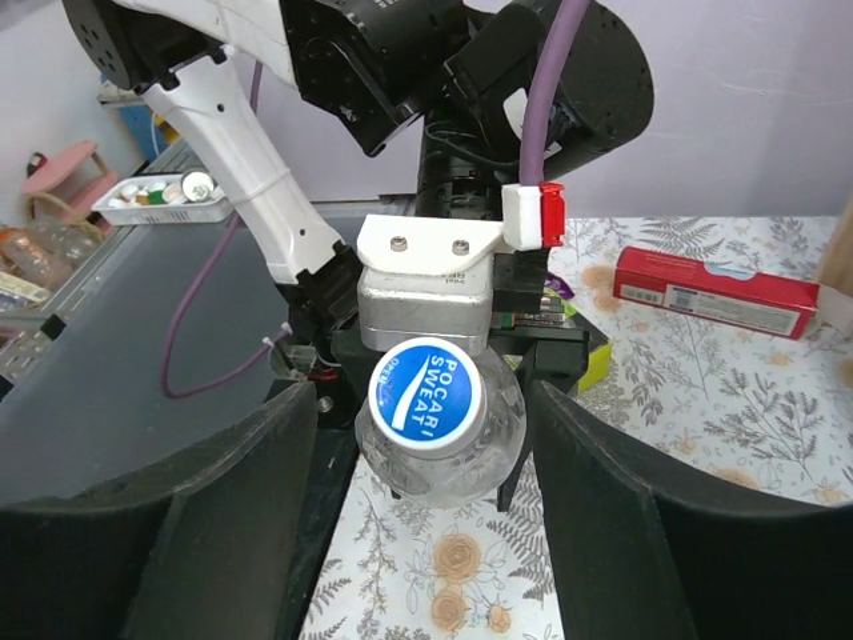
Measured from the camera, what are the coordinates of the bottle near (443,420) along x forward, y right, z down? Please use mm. (124, 4, 22)
